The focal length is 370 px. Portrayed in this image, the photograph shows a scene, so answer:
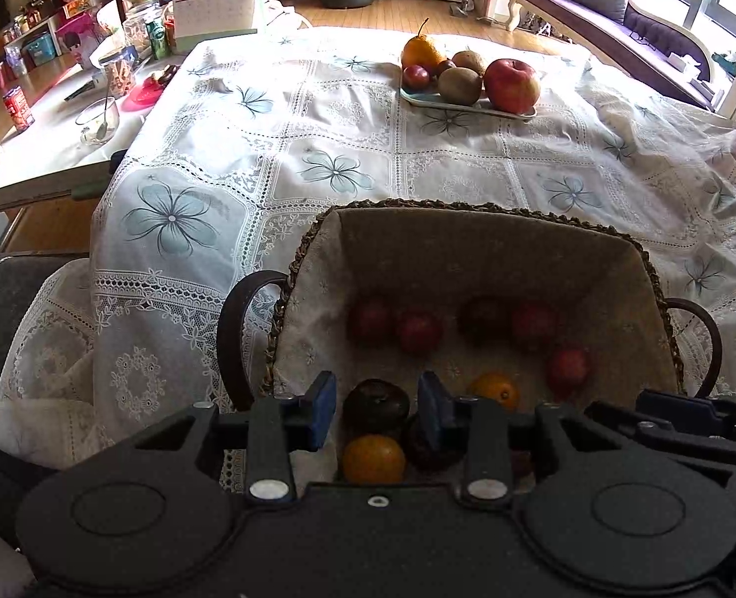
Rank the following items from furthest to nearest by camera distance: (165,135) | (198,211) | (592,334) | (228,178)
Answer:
(165,135), (228,178), (198,211), (592,334)

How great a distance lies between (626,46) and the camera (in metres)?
0.93

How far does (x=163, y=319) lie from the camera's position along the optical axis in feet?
0.68

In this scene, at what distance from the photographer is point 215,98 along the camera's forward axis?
1.252 ft

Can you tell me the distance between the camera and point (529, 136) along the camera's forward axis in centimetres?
41.2

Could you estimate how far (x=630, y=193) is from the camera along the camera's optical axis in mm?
360

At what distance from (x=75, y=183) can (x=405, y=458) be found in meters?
0.82

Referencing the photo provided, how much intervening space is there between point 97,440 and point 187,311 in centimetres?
11.4

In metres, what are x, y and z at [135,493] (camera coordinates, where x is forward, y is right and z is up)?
(0.052, -0.044, -0.037)

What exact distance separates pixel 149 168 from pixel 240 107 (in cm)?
18.1

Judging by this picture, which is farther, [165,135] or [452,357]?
[165,135]

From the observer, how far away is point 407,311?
0.878 ft

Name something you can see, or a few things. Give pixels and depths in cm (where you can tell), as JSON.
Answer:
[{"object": "purple sofa", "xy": [629, 23], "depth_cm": 119.2}, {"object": "woven basket", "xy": [476, 212], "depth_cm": 22.0}, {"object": "side table", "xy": [53, 139]}, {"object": "desk calendar", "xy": [214, 7], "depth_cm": 66.2}, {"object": "orange", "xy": [373, 458], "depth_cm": 20.2}, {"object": "dark plum", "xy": [376, 405], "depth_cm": 22.5}]

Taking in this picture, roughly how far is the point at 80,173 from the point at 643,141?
1.03 m

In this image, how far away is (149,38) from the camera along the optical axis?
29.45 inches

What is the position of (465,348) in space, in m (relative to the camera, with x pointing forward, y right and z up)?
(0.264, 0.071, -0.037)

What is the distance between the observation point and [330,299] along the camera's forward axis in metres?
0.22
